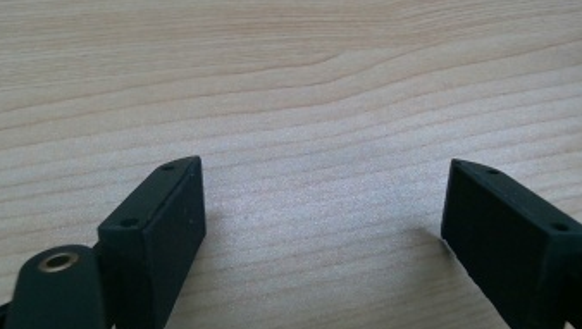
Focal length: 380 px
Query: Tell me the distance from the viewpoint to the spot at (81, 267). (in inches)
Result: 2.4 in.
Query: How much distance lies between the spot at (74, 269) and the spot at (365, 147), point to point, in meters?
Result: 0.090 m.
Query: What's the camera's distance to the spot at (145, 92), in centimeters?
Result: 13.1 cm.
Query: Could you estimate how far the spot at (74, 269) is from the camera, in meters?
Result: 0.060 m.
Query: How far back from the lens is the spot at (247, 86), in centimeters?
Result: 13.4 cm.
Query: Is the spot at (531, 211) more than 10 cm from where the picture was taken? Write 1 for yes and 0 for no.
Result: 0
